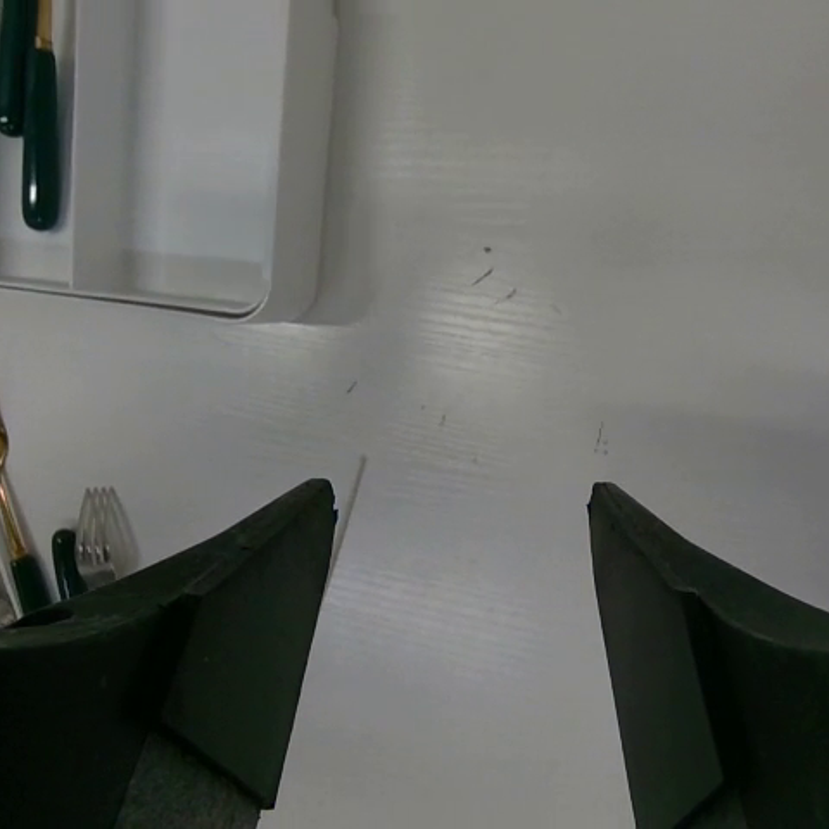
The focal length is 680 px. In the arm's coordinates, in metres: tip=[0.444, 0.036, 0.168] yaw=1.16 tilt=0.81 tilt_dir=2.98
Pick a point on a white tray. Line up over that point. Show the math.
White tray: at (199, 99)
Where the gripper would land: (560, 421)
Offset right in the image ≈ -0.168 m
Offset up in the image ≈ 0.148 m
Image right, in the arm's axes = (cos(yaw), sin(yaw)) = (cos(1.16), sin(1.16)) = (0.399, 0.917)
Image up, in the arm's axes = (-sin(yaw), cos(yaw)) = (-0.917, 0.399)
Move = offset right * image right + offset up * image up = -0.168 * (0.399, 0.917) + 0.148 * (-0.917, 0.399) = (-0.203, -0.095) m
Target = tip + move = (0.444, 0.036) + (-0.203, -0.095) = (0.241, -0.059) m
Distance to move = sqrt((-0.203)^2 + (-0.095)^2) = 0.224 m
Lined up to begin with (within 0.02 m)? 0.224 >= 0.02, so no
